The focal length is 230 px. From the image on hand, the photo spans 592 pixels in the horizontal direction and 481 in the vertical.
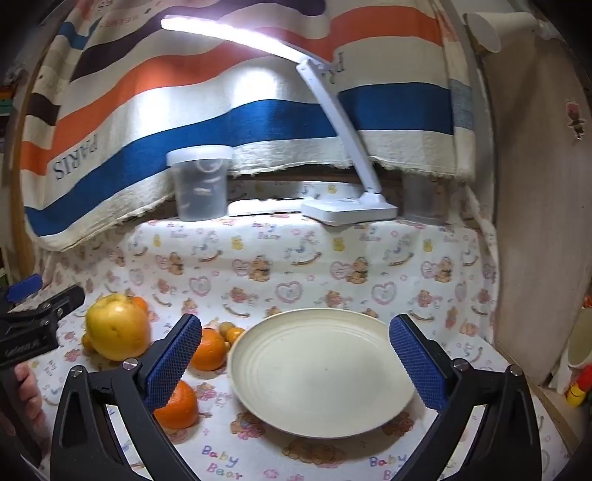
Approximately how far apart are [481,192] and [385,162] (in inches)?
7.73

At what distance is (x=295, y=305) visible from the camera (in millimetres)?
307

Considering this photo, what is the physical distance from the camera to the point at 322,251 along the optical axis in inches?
11.49

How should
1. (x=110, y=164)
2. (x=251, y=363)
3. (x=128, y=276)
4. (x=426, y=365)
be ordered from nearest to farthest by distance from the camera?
(x=426, y=365) < (x=251, y=363) < (x=110, y=164) < (x=128, y=276)

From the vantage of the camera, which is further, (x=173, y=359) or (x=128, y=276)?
(x=128, y=276)

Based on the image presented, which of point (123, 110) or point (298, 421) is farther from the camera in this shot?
point (123, 110)

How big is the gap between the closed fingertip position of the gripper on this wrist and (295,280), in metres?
0.172

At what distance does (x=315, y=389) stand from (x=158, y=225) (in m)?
0.304

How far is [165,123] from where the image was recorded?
0.904 feet

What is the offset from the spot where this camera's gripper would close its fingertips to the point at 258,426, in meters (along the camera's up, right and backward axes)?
(-0.115, -0.033, -0.021)

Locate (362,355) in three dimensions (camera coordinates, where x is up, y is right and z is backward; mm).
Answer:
(-122, 76, -234)

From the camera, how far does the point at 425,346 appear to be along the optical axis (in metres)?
0.075

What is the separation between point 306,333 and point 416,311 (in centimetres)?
15.5

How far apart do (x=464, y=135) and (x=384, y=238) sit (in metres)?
0.171

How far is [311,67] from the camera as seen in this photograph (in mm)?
217

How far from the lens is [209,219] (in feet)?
1.023

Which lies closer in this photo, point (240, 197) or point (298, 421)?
point (298, 421)

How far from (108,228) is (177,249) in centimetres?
13.4

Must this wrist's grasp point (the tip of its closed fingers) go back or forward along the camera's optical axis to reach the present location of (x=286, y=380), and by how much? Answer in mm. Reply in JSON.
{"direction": "forward", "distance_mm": 74}

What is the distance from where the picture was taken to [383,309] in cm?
29.0

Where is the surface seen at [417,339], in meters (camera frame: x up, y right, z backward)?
(-0.038, 0.051, -0.081)

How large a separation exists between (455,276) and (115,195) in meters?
0.521

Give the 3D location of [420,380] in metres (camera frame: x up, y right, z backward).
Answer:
(-0.053, 0.050, -0.070)

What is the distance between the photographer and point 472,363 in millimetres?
213

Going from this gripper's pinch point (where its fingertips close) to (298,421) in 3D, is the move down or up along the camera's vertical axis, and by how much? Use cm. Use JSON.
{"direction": "down", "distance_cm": 11.0}

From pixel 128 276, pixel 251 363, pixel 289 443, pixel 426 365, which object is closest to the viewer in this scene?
pixel 426 365

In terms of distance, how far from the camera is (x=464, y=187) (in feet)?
0.950
